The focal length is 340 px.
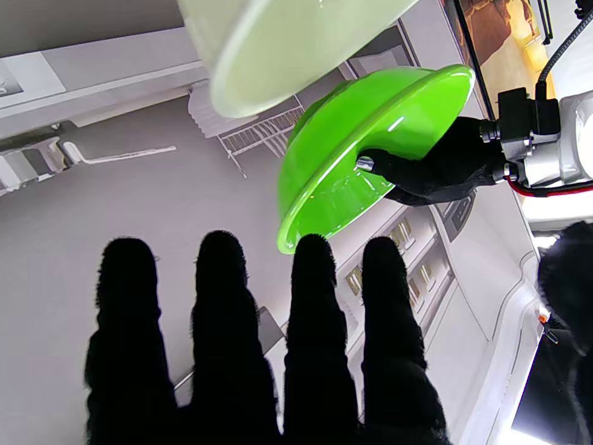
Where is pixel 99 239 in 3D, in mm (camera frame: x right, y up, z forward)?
(-243, -21, 411)

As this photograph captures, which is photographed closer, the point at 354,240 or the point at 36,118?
the point at 36,118

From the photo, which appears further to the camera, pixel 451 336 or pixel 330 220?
pixel 451 336

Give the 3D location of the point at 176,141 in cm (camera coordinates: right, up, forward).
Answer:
(-17.5, 11.8, 48.8)

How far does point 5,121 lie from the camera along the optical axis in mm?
381

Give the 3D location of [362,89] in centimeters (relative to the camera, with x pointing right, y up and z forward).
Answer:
(4.1, 8.3, 21.1)

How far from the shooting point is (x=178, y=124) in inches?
19.46

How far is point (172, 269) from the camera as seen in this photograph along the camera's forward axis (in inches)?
17.64

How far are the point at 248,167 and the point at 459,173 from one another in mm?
337

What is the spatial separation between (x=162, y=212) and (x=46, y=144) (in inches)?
6.10

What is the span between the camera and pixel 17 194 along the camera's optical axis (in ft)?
1.23

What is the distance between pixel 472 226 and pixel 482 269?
0.13 meters

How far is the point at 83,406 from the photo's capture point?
0.37m

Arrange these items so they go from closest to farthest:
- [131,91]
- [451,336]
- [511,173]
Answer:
[511,173], [131,91], [451,336]

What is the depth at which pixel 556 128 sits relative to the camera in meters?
0.24

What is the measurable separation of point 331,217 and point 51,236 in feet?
1.06

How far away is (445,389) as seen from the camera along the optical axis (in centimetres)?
79.9

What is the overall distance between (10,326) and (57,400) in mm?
94

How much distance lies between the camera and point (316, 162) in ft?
0.68

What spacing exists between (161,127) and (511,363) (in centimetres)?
114.5

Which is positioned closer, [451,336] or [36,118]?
[36,118]

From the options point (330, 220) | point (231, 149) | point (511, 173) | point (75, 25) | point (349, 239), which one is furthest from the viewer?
point (349, 239)

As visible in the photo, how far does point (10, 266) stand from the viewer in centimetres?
36.1
